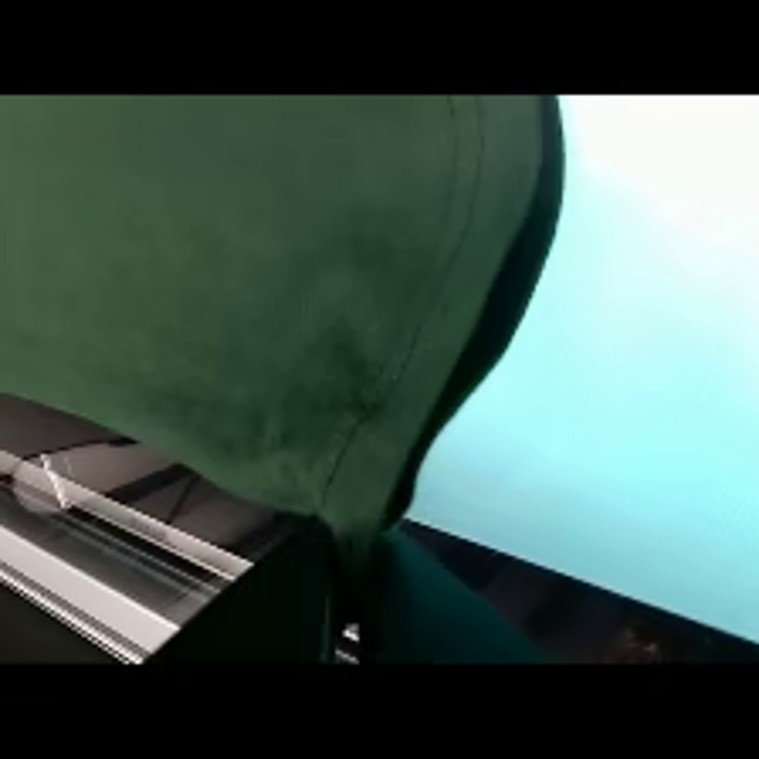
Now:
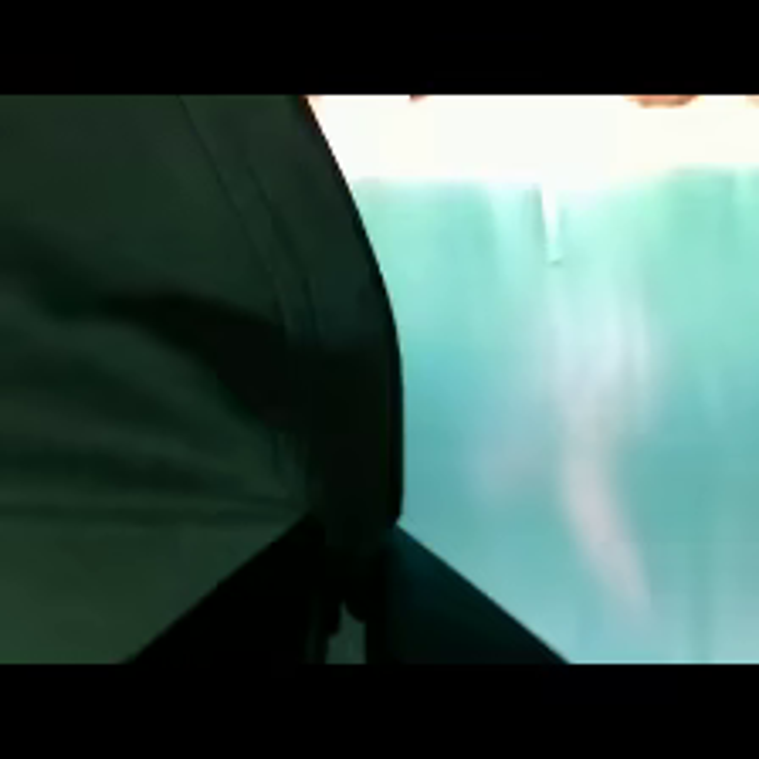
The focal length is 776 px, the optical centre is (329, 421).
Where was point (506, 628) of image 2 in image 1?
on the gripper
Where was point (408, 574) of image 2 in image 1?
on the gripper
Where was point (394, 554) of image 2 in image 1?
on the gripper
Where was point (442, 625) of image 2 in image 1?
on the gripper
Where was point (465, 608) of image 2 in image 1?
on the gripper
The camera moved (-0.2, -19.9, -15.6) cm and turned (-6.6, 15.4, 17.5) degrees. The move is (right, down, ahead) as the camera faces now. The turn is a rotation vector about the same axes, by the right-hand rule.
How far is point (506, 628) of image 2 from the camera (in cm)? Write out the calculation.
Match in image 1: it moves with the camera, so can't triangulate
Depth ≈ 13.6 cm
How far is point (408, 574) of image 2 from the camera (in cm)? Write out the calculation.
Match in image 1: it moves with the camera, so can't triangulate
Depth ≈ 15.7 cm
